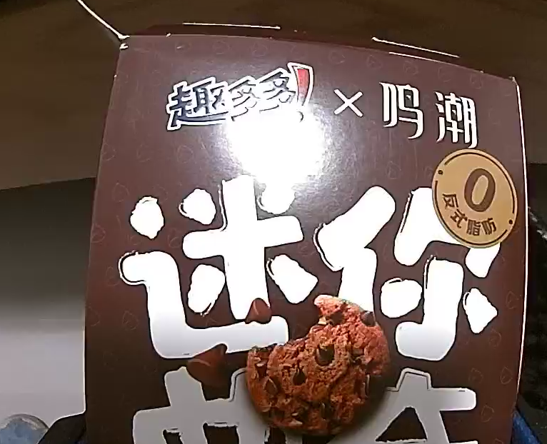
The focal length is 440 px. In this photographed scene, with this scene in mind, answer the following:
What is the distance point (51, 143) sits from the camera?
0.21m

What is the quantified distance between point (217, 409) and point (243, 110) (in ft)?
0.17

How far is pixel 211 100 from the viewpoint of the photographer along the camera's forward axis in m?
0.08

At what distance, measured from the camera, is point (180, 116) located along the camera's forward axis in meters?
0.08

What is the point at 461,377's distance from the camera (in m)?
0.07

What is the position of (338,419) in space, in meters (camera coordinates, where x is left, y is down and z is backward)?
(-0.011, 0.034, -0.069)

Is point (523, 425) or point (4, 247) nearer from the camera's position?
point (523, 425)

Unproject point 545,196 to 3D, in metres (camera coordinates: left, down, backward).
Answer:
(-0.394, -0.044, -0.554)

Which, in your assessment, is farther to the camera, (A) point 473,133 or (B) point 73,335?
(B) point 73,335

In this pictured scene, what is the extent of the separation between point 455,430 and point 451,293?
0.03 m

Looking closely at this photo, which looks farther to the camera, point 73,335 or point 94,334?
point 73,335

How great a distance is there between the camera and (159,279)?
2.85 inches

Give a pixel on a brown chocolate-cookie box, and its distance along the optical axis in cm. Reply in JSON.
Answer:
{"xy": [308, 347], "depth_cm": 7.1}

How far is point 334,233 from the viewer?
2.95 inches

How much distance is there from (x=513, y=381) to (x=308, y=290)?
1.78 inches

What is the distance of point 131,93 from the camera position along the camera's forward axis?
7.8cm

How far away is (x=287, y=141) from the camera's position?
77mm

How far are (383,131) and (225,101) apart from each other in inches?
1.16
